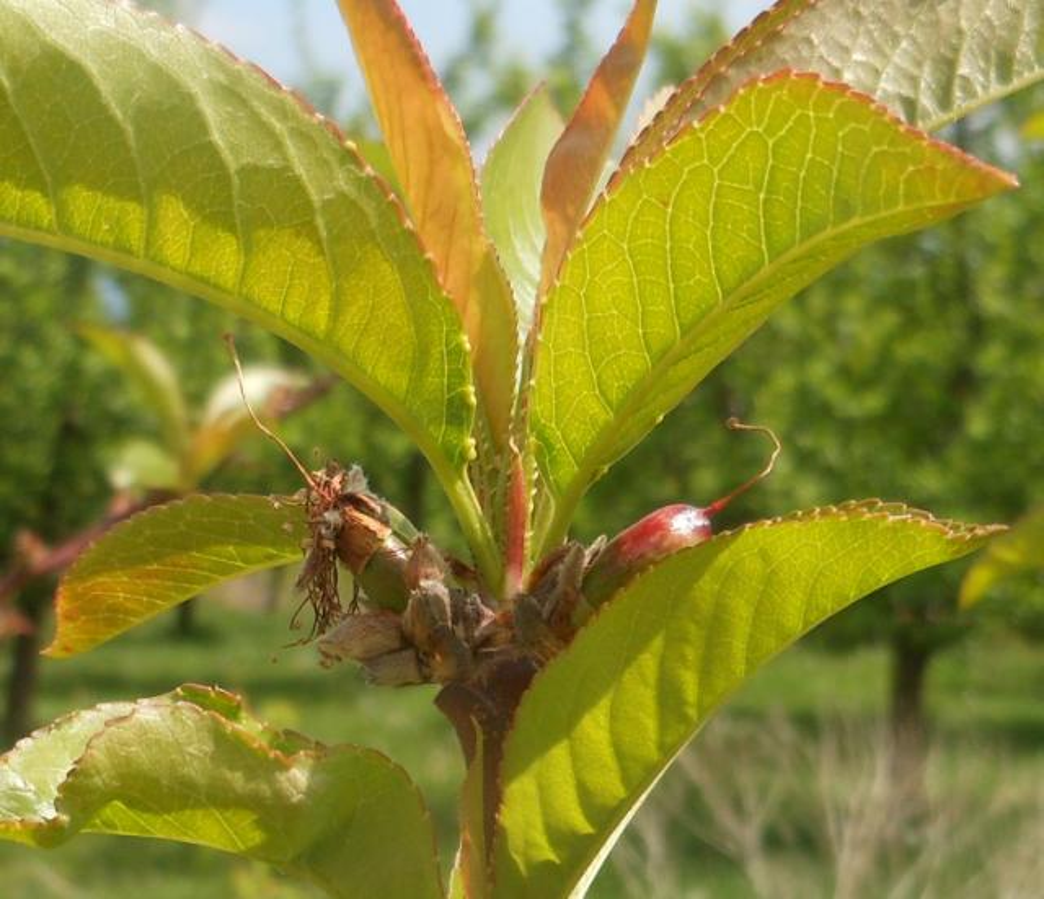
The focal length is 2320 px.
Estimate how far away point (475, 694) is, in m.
0.179
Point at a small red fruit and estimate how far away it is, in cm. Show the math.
Position in the image: (661, 535)
Edges: (578, 622), (778, 444)
Size in pixels = √((778 − 578)² + (622 − 444)²) = 268 px
True size ≈ 2.1 cm
Distance = focal length × true size / size in pixels = 2320 × 2.1 / 268 = 18.2 cm
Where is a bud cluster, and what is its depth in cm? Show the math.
Position in the image: (449, 597)
Edges: (305, 601), (769, 470)
Size in pixels = √((769 − 305)² + (601 − 470)²) = 482 px
True size ≈ 3.7 cm
Distance = focal length × true size / size in pixels = 2320 × 3.7 / 482 = 17.8 cm
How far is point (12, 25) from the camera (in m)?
0.165
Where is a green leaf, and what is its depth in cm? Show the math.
Position in the image: (720, 256)
Edges: (534, 416), (889, 116)
Size in pixels = √((889 − 534)² + (416 − 116)²) = 465 px
True size ≈ 3.4 cm
Distance = focal length × true size / size in pixels = 2320 × 3.4 / 465 = 17.0 cm
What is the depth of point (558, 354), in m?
0.178
